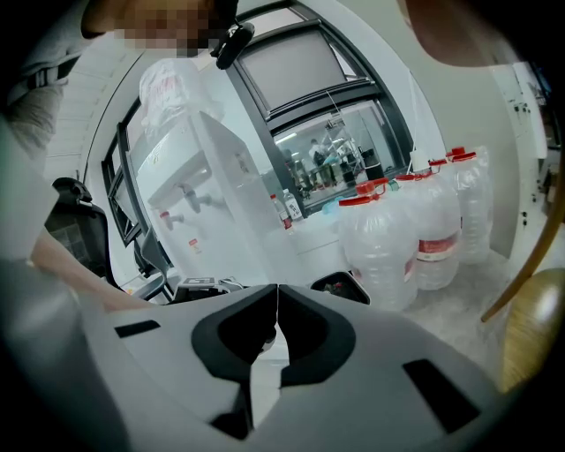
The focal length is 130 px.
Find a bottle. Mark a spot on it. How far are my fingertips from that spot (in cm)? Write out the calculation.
Where the fingertips would meet: pixel (272, 285), depth ≈ 10.7 cm
Bottle: pixel (291, 203), depth ≈ 74.0 cm
Forward = object depth − fingertip depth = 74.0 − 10.7 = 63.3 cm
Right of the fingertips ≈ 7.1 cm
Down from the fingertips ≈ -16.1 cm
Total distance = √(forward² + right² + down²) = √(63.3² + 7.1² + (-16.1)²) = 65.7 cm
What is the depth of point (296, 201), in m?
0.74
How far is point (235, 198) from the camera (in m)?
0.25
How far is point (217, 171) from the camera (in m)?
0.24
